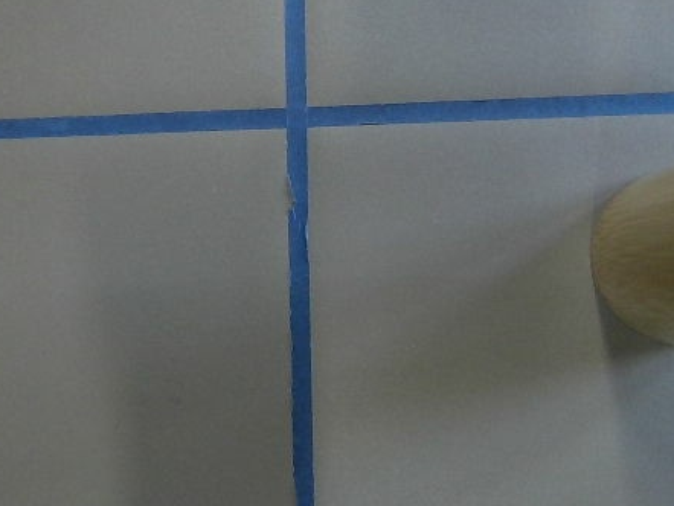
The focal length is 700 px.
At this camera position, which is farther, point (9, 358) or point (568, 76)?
point (9, 358)

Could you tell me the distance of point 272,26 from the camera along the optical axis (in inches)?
13.72

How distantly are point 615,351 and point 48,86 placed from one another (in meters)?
0.309

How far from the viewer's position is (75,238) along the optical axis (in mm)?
356

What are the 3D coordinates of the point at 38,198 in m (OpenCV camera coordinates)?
(-0.150, -0.027, 0.358)

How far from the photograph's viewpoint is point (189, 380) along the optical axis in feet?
1.155

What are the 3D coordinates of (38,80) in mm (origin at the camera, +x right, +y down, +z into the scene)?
(-151, -88, 358)

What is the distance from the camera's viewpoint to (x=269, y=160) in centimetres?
34.9

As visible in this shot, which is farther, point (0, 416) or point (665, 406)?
point (0, 416)

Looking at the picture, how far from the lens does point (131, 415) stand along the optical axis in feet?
1.162

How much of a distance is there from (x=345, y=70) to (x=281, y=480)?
20.4 cm

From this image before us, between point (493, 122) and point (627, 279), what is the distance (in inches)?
3.92

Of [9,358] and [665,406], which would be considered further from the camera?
[9,358]

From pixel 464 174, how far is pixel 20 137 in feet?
0.733

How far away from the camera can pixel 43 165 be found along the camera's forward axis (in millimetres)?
358

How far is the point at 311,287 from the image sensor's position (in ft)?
1.138

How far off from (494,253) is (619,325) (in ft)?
0.224

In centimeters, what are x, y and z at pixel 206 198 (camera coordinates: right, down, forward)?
(-6.5, -2.7, 35.1)

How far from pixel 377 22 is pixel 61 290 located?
20.7cm

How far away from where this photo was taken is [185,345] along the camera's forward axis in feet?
1.155

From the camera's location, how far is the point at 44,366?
0.358 m
